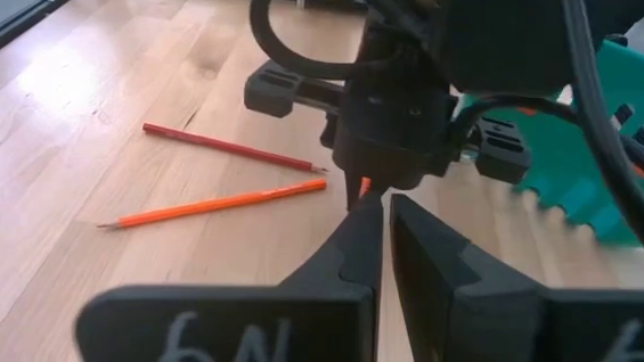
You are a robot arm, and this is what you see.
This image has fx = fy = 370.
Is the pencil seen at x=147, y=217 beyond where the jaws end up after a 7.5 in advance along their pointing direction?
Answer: No.
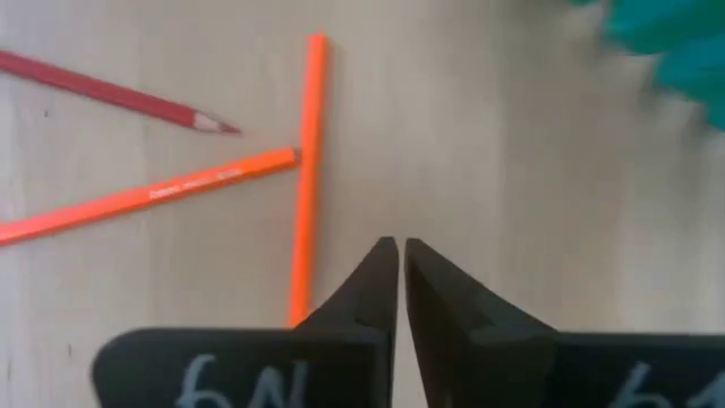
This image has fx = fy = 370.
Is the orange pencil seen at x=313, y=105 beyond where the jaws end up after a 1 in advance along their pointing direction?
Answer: Yes.
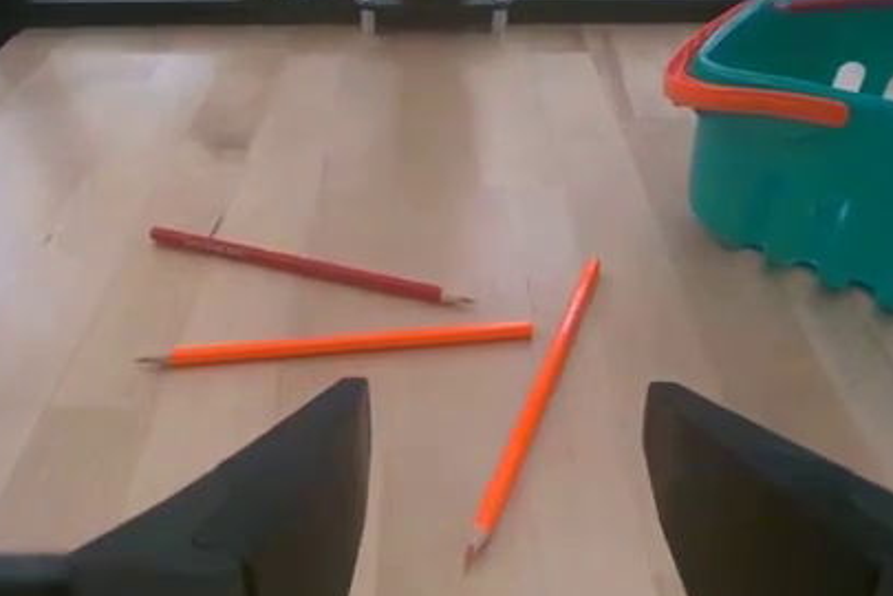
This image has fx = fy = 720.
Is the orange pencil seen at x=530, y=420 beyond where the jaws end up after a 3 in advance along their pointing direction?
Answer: Yes.
